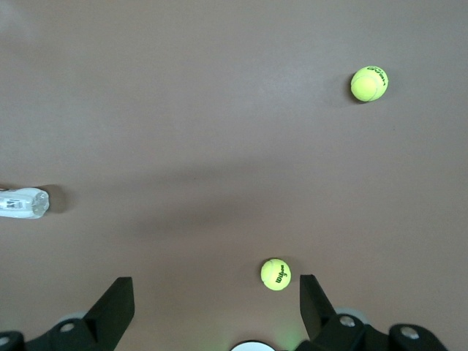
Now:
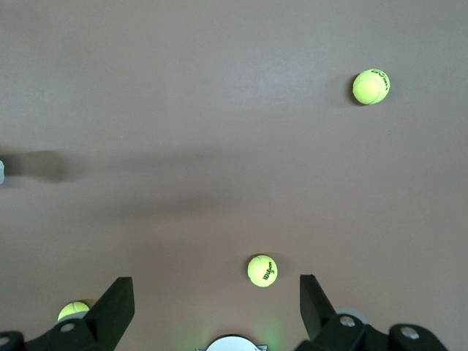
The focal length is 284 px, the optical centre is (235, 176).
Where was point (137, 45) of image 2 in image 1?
[141, 66]
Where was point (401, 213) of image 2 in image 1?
[414, 208]
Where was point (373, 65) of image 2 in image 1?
[369, 62]
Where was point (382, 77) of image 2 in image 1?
[379, 73]
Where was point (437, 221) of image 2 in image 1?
[455, 215]
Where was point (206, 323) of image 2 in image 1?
[225, 329]
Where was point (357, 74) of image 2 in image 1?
[354, 73]
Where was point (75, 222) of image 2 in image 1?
[95, 235]
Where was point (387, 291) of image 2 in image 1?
[407, 291]
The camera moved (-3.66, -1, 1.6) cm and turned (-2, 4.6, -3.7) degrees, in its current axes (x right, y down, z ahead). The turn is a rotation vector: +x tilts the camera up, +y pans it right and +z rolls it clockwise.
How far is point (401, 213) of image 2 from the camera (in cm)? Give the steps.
In image 1: (414, 208)
Lens distortion: small
Corrected for the turn = (414, 208) rotated by (2, -4.6, 3.7) degrees = (381, 207)
Disparity in x = 381 − 401 = -20 px
Pixels from centre = 381 − 235 = 146 px
Depth = (focal length × move right − pixels from centre × move ahead) ÷ disparity = (284 × (-3.66) − 146 × 1.6) ÷ (-20) = (-1039.44 − 233.6) ÷ (-20) = -1273.04 ÷ (-20) = 63.7 cm
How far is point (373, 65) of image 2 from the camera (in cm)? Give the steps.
In image 1: (369, 62)
Lens distortion: small
Corrected for the turn = (369, 62) rotated by (2, -4.6, 3.7) degrees = (351, 63)
Disparity in x = 351 − 373 = -22 px
Pixels from centre = 351 − 235 = 116 px
Depth = (focal length × move right − pixels from centre × move ahead) ÷ disparity = (284 × (-3.66) − 116 × 1.6) ÷ (-22) = (-1039.44 − 185.6) ÷ (-22) = -1225.04 ÷ (-22) = 55.7 cm
